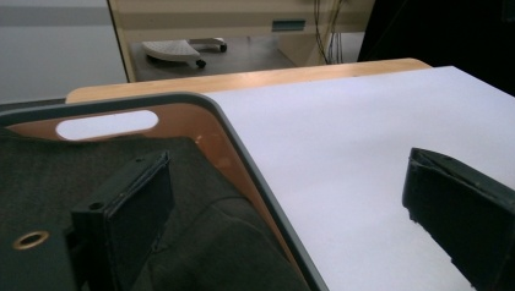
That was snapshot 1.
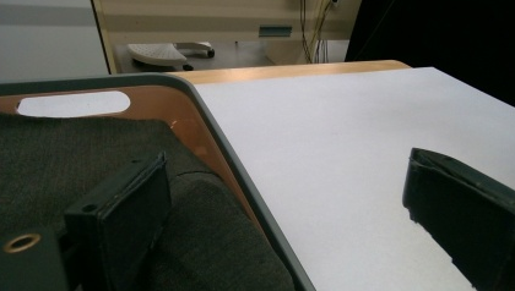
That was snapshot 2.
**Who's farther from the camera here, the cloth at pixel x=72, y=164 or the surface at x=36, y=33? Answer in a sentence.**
The surface at x=36, y=33 is the more distant one.

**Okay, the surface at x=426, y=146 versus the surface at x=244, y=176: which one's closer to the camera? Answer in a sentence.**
It's the surface at x=244, y=176.

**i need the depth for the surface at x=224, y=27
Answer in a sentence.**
It's 1427 mm away.

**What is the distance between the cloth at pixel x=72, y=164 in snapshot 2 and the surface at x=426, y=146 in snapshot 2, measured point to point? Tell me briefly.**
Around 407 mm, point to point.

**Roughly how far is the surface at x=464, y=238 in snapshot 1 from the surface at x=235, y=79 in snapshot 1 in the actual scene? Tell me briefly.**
Close to 483 mm.

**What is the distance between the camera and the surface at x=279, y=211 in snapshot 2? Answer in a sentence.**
Its depth is about 253 mm.

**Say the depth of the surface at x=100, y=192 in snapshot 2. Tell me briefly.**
Estimated at 65 mm.

